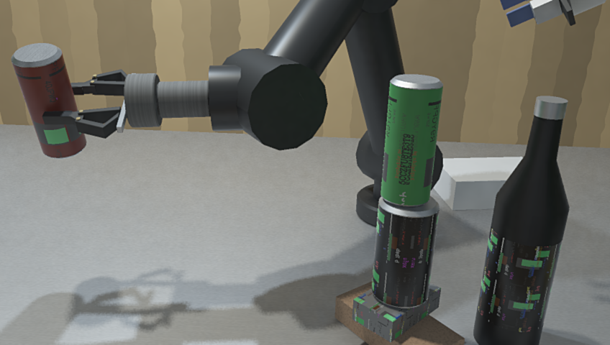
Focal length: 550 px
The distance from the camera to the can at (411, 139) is 555mm.
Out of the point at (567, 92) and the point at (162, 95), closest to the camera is the point at (162, 95).
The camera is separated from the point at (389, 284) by 614mm.
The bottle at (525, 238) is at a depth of 587mm.
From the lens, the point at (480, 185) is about 1003mm away.
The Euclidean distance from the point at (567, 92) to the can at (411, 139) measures 951mm.
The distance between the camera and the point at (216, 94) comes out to 638mm.
